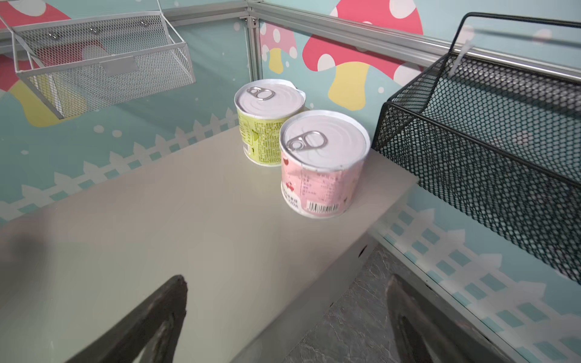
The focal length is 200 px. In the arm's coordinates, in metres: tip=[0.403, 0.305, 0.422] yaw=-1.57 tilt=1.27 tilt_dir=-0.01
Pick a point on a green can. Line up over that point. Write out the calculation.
Green can: at (267, 122)
Spot straight below the gripper: (280, 325)
Gap right in the image ≈ -0.014 m
Gap up in the image ≈ 0.138 m
Image right, in the arm's axes = (cos(yaw), sin(yaw)) = (cos(-1.57), sin(-1.57)) = (0.001, -1.000)
Image up, in the arm's axes = (-sin(yaw), cos(yaw)) = (1.000, 0.001)
Move = gap right * image right + gap up * image up = -0.014 * (0.001, -1.000) + 0.138 * (1.000, 0.001) = (0.138, 0.014) m
New position = tip + move = (0.403, 0.305) + (0.138, 0.014) = (0.541, 0.319) m
Distance to move = sqrt(0.138^2 + 0.014^2) = 0.139 m
Lined up before the move (within 0.02 m)? 0.139 >= 0.02, so no
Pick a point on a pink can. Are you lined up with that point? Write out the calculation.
Pink can: at (324, 163)
Spot straight below the gripper: (280, 325)
Gap right in the image ≈ 0.031 m
Gap up in the image ≈ 0.081 m
Image right, in the arm's axes = (cos(yaw), sin(yaw)) = (cos(-1.57), sin(-1.57)) = (0.001, -1.000)
Image up, in the arm's axes = (-sin(yaw), cos(yaw)) = (1.000, 0.001)
Move = gap right * image right + gap up * image up = 0.031 * (0.001, -1.000) + 0.081 * (1.000, 0.001) = (0.081, -0.031) m
New position = tip + move = (0.403, 0.305) + (0.081, -0.031) = (0.484, 0.274) m
Distance to move = sqrt(0.081^2 + (-0.031)^2) = 0.087 m
Lined up (within 0.02 m)? 0.087 >= 0.02, so no
